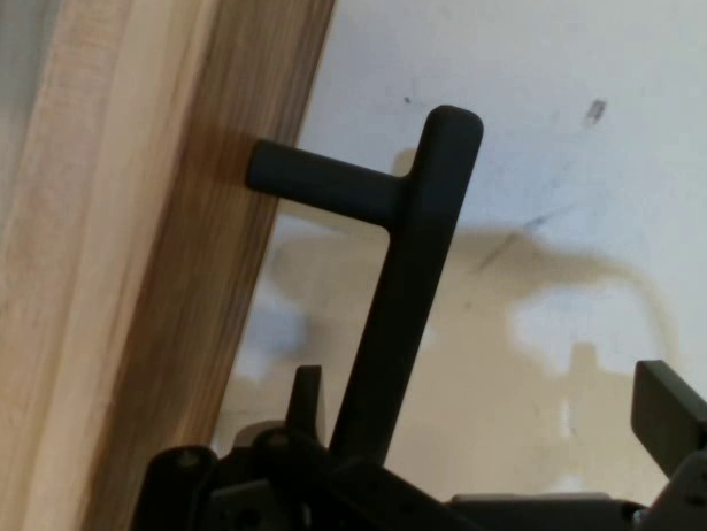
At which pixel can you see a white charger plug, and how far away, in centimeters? I don't see any white charger plug in this image.
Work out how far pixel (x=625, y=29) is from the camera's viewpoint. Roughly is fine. Depth: 24cm.
